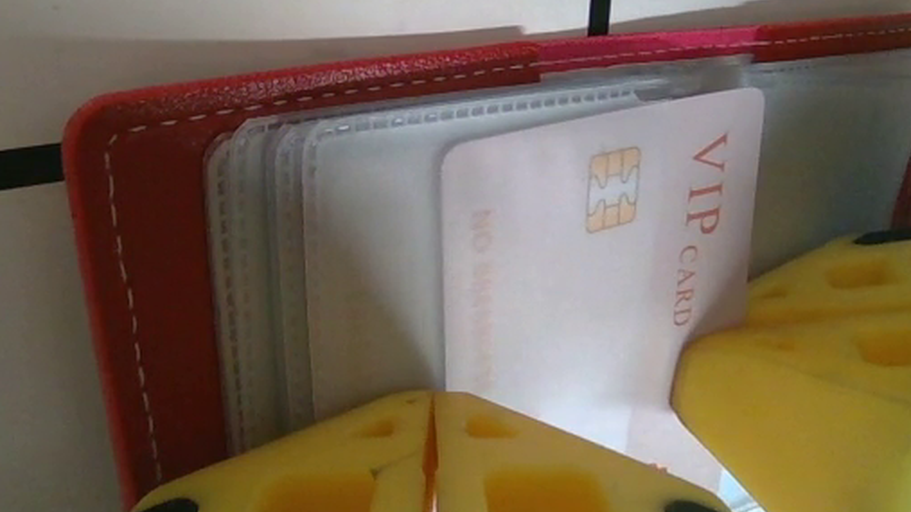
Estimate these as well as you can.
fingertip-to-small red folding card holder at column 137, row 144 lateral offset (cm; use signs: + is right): -2.8
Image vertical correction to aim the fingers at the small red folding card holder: up
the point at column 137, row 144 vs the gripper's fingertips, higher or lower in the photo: higher
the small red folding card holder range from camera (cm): 6.8
